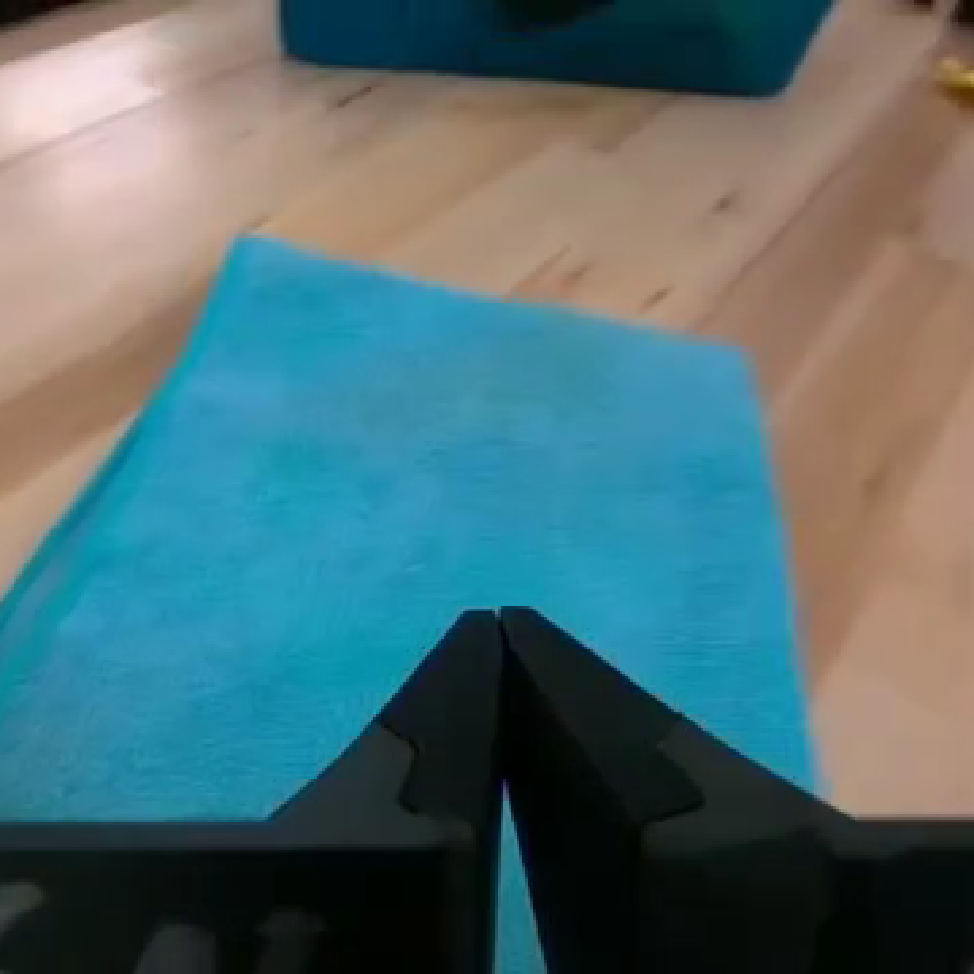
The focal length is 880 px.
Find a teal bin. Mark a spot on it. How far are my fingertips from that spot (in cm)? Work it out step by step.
Where the fingertips would meet: pixel (492, 649), depth ≈ 11.0 cm
Teal bin: pixel (677, 44), depth ≈ 38.3 cm
Forward = object depth - fingertip depth = 38.3 - 11.0 = 27.3 cm
Right of the fingertips ≈ 10.7 cm
Down from the fingertips ≈ -21.8 cm
Distance = √(forward² + right² + down²) = √(27.3² + 10.7² + (-21.8)²) = 36.5 cm
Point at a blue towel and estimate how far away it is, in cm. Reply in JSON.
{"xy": [418, 450], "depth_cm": 22.9}
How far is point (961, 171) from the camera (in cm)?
37.4
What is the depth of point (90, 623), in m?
0.185
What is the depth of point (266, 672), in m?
0.181
